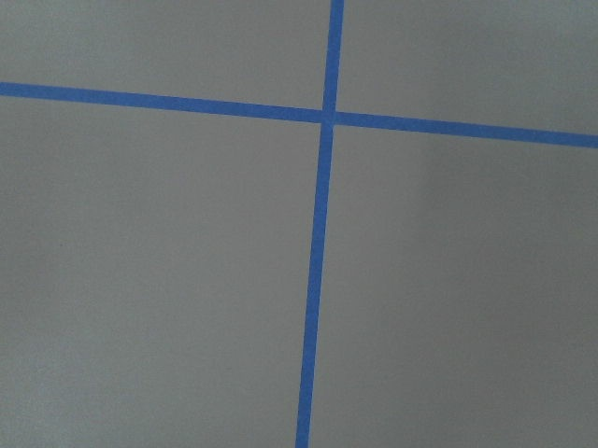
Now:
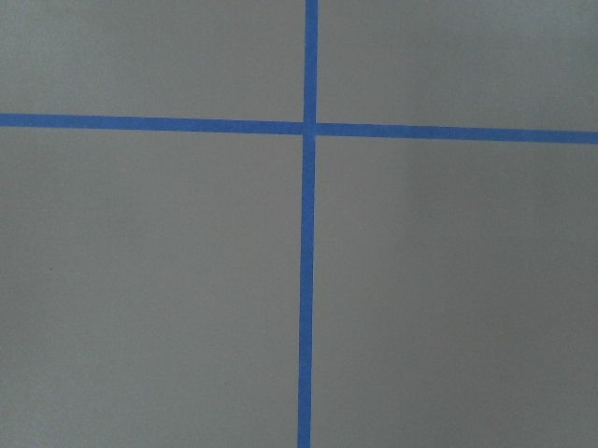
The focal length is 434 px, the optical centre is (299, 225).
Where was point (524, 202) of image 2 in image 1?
[541, 205]
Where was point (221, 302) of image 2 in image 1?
[229, 288]
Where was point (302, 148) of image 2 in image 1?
[319, 137]
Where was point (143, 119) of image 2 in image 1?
[159, 97]
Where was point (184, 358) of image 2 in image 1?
[189, 341]
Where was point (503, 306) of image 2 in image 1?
[510, 309]
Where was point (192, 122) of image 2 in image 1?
[208, 104]
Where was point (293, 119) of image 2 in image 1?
[312, 107]
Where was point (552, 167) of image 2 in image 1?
[573, 171]
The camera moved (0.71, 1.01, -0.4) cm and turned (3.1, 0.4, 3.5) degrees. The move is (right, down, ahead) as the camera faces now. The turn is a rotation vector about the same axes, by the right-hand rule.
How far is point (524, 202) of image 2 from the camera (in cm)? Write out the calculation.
Match in image 1: (541, 205)
Lens distortion: small
Corrected for the turn = (541, 205) rotated by (-3.1, -0.4, -3.5) degrees = (536, 214)
Parallax in x = 536 - 524 = 12 px
Pixels from centre = 536 - 299 = 237 px
Depth = (focal length * move right - pixels from centre * move ahead) / parallax = (434 * 0.71 - 237 * (-0.4)) / 12 = (308.14 - (-94.8)) / 12 = 402.94 / 12 = 33.6 cm
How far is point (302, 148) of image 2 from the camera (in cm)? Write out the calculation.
Match in image 1: (319, 137)
Lens distortion: small
Corrected for the turn = (319, 137) rotated by (-3.1, -0.4, -3.5) degrees = (311, 160)
Parallax in y = 160 - 148 = 12 px
Pixels from centre = 160 - 225 = -65 px
Depth = (focal length * move down - pixels from centre * move ahead) / parallax = (434 * 1.01 - (-65) * (-0.4)) / 12 = (438.34 - 26) / 12 = 412.34 / 12 = 34.4 cm
